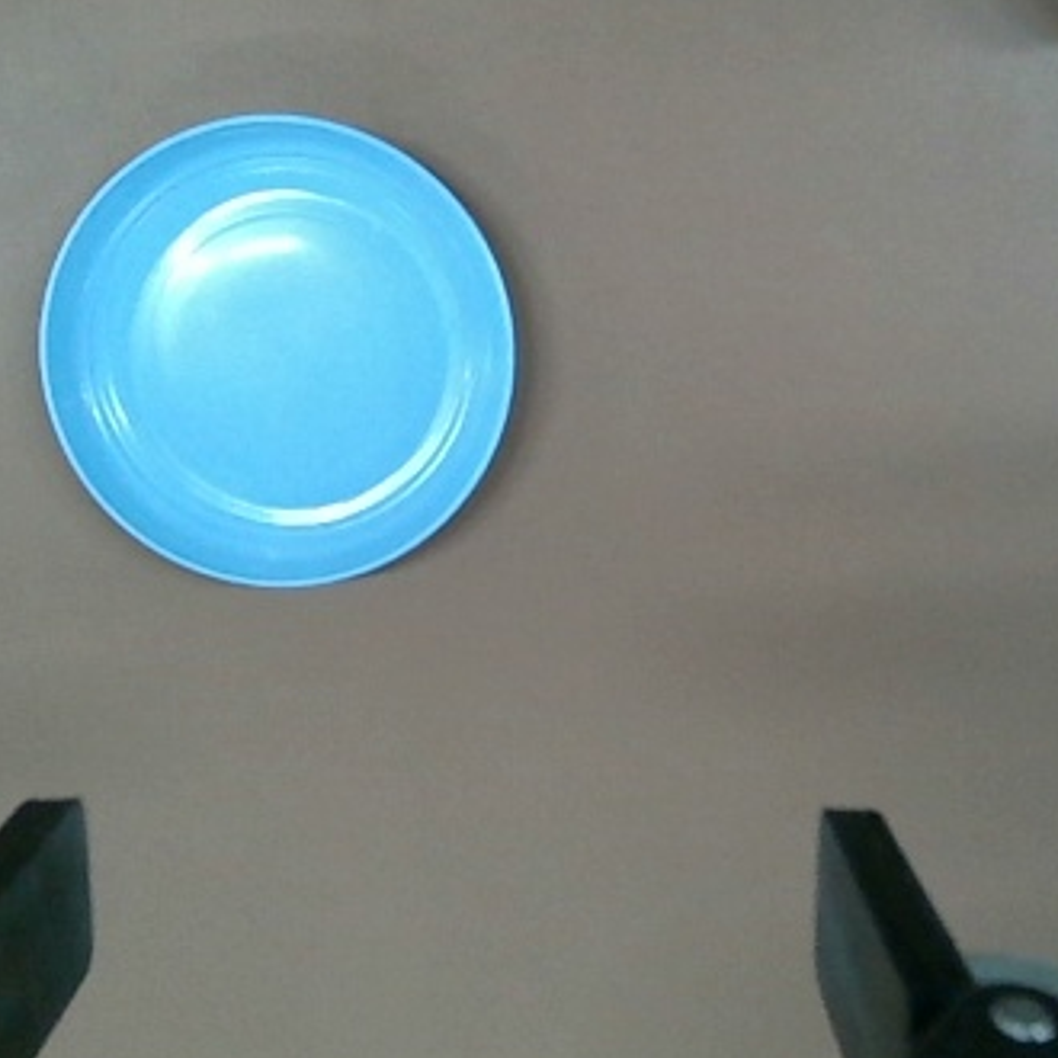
true width of the blue plate seen at (280,351): 8.0 inches
the blue plate seen at (280,351) depth (from camera): 21.3 inches
